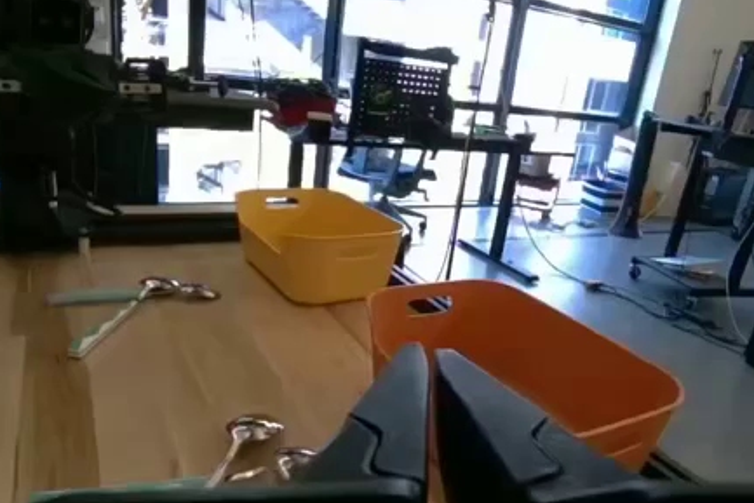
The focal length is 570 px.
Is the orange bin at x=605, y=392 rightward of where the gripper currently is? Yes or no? Yes.
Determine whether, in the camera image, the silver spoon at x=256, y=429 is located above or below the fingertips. Below.
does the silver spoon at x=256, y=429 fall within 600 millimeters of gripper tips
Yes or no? Yes.
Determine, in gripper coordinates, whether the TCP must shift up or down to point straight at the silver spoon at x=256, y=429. Down.
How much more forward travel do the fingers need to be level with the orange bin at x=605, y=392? Around 250 millimeters.
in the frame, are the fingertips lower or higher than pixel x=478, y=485 Higher.
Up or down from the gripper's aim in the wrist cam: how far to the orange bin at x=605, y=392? Down: 166 millimeters.
